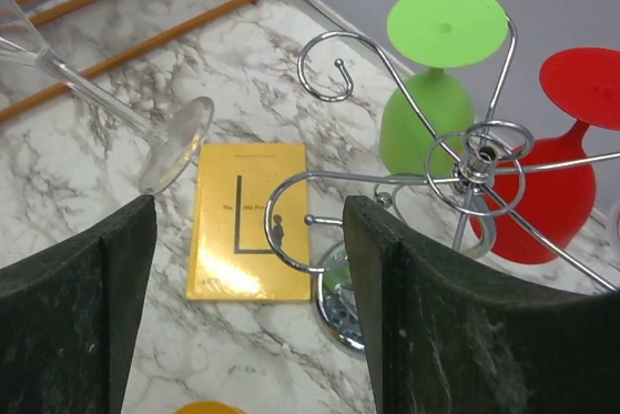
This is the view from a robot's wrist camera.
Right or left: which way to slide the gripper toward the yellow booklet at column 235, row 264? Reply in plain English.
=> Confirmed: left.
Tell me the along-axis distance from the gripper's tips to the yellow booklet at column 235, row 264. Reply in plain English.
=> Looks like 152mm.
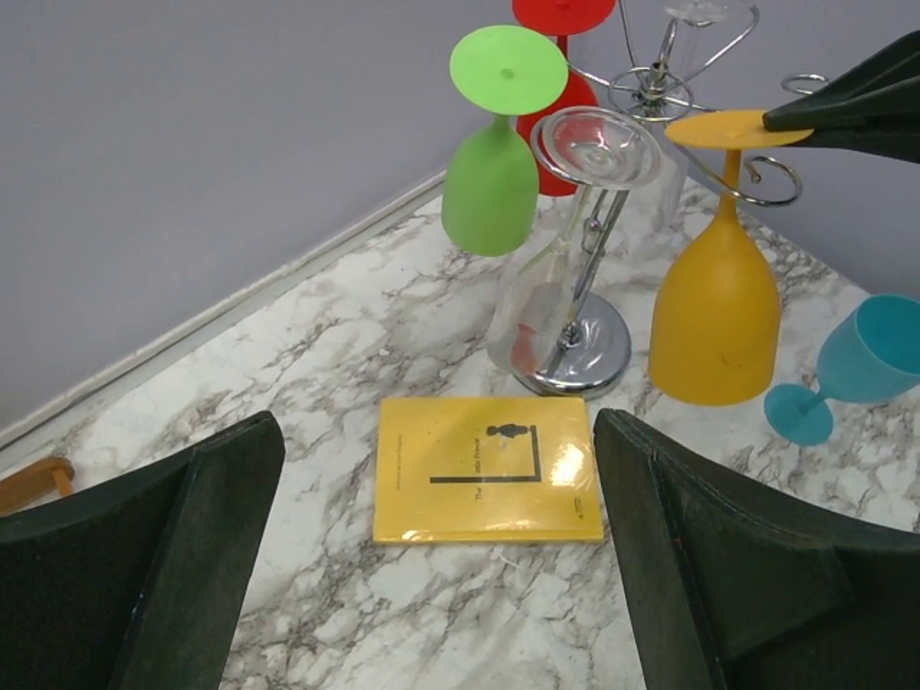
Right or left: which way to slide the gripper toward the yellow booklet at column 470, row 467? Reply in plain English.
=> Confirmed: right.
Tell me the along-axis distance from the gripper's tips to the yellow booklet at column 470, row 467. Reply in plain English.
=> Looks like 188mm.
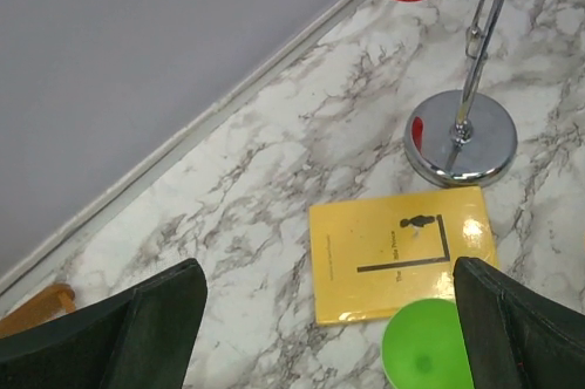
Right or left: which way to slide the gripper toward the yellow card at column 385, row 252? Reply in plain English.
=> Confirmed: right.
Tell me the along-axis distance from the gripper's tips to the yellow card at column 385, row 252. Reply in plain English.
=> Looks like 230mm.
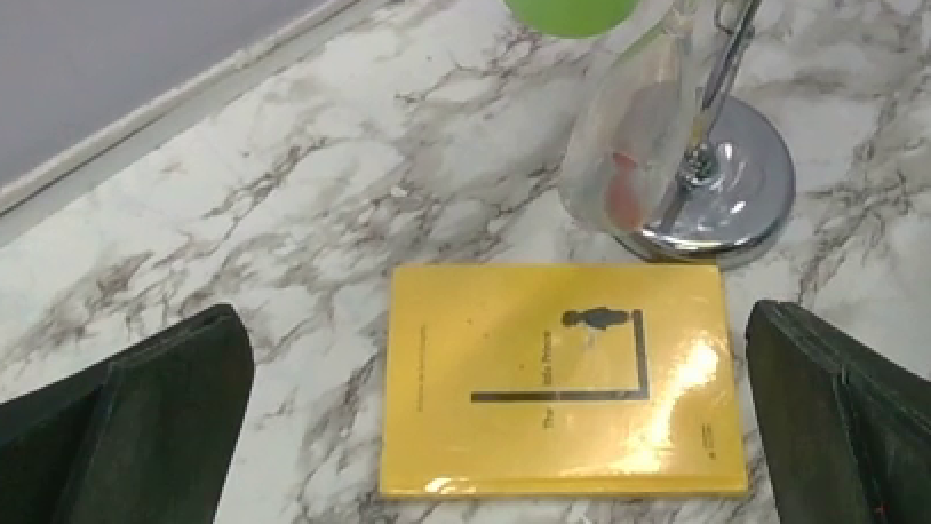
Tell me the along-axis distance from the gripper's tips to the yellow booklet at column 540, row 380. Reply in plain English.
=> Looks like 192mm.
